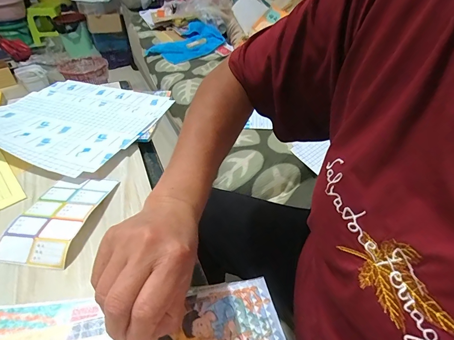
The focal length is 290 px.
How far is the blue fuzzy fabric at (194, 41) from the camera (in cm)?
130.7
